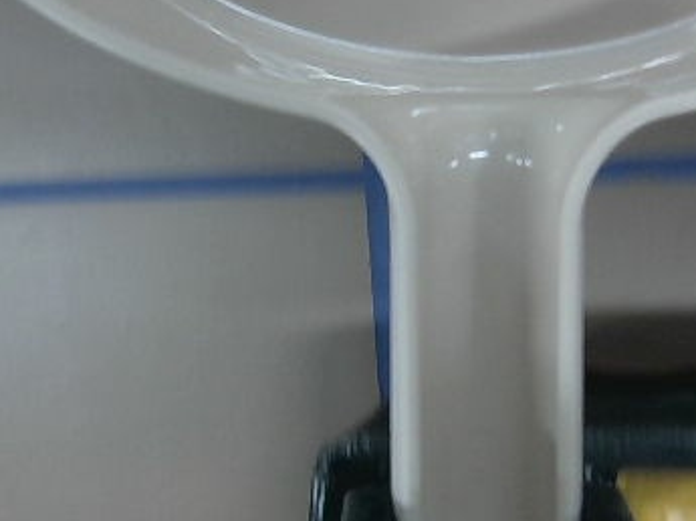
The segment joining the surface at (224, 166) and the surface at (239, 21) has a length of 22 centimeters.
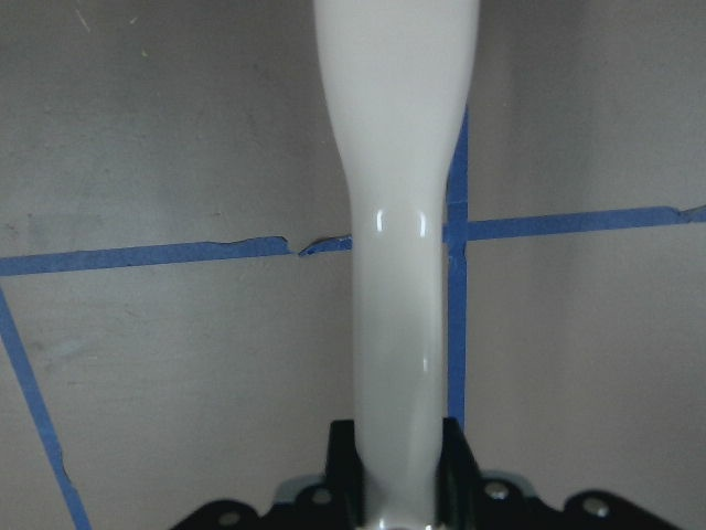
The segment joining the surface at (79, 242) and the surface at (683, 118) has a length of 29 centimeters.
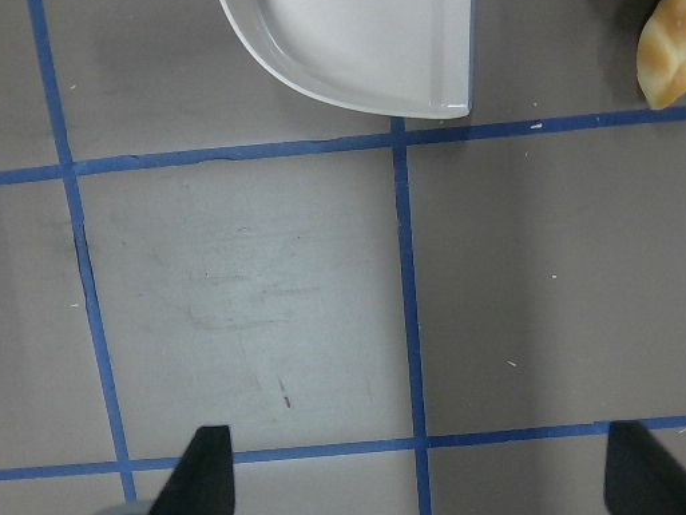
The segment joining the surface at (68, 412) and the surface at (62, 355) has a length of 5 centimeters.
